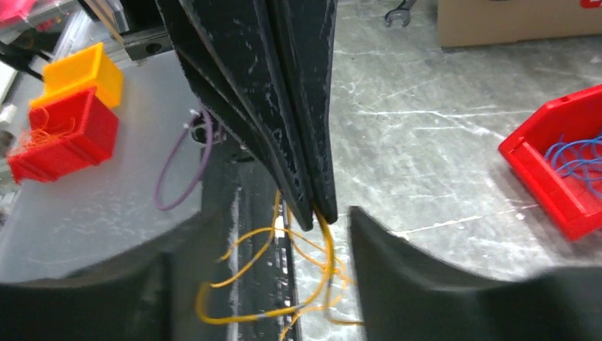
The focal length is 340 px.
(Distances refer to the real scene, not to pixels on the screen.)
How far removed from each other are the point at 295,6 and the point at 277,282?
35.0 cm

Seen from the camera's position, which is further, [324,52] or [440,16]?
[440,16]

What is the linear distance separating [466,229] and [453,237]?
1.8 centimetres

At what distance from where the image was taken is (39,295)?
0.043 m

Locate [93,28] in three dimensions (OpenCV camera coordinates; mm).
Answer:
(-584, -399, 925)

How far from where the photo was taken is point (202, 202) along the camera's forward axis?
477mm

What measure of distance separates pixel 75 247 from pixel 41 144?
0.182 metres

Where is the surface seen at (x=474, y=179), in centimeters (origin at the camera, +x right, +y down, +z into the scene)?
(20.4, 1.1, 39.4)

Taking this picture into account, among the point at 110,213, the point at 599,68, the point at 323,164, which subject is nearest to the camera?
the point at 323,164

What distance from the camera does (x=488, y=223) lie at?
0.363 metres

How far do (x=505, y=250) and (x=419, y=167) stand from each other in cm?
13.2

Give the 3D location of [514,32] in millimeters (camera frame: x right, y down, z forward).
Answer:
(298, -192, 468)

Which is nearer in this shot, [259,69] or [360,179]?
[259,69]

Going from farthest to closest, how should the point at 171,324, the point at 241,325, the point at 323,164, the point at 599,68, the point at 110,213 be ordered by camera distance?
the point at 110,213 > the point at 599,68 > the point at 241,325 > the point at 323,164 > the point at 171,324

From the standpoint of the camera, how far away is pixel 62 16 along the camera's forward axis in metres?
1.066

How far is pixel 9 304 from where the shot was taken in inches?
1.66

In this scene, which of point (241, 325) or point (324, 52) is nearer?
point (324, 52)

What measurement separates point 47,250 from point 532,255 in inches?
25.45

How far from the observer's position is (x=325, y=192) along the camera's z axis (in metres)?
0.114

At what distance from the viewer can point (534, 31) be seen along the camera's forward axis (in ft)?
1.512

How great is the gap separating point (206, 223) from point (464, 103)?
43.9 centimetres

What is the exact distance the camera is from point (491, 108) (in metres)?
0.443

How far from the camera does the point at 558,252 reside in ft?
1.086
